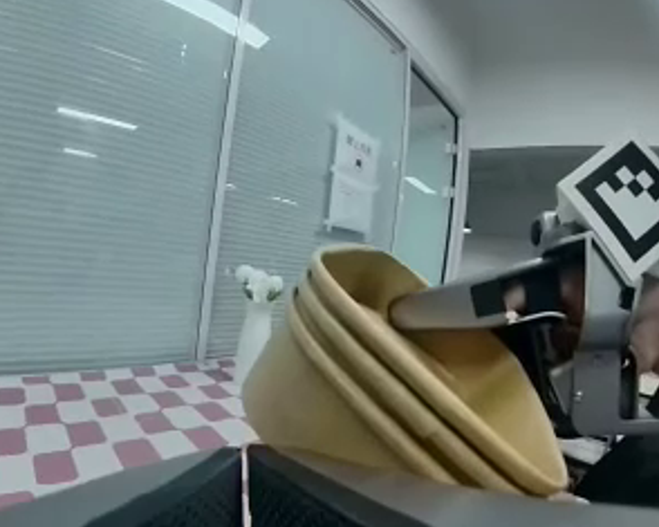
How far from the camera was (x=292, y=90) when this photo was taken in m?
1.170

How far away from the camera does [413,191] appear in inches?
80.06

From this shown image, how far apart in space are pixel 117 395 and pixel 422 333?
692 mm

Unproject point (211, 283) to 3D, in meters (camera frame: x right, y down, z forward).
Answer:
(-0.351, 0.061, 0.970)

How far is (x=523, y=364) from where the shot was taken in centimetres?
21.0

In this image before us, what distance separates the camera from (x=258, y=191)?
109.4 cm

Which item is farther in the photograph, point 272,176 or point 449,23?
point 449,23

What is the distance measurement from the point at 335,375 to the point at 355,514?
4.2 centimetres

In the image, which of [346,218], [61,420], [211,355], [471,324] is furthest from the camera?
[346,218]

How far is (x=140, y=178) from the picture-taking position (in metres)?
0.772

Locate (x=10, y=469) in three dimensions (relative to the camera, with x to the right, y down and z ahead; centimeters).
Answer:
(-43.6, 30.6, 29.4)

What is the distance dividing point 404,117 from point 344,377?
1.943 metres

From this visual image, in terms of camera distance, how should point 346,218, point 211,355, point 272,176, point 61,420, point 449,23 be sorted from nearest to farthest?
point 61,420
point 211,355
point 272,176
point 346,218
point 449,23

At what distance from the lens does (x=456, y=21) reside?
241.8 cm

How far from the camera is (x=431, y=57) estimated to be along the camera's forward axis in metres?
2.070

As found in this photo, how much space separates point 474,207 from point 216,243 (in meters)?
3.549

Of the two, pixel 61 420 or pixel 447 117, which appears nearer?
pixel 61 420

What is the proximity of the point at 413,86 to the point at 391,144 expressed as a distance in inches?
22.08

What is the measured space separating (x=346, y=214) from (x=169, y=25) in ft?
3.215

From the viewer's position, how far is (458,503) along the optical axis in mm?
67

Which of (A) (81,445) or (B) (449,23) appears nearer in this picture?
(A) (81,445)

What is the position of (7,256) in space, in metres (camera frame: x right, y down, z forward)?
(-0.704, -0.020, 0.532)

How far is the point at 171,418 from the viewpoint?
0.591 metres
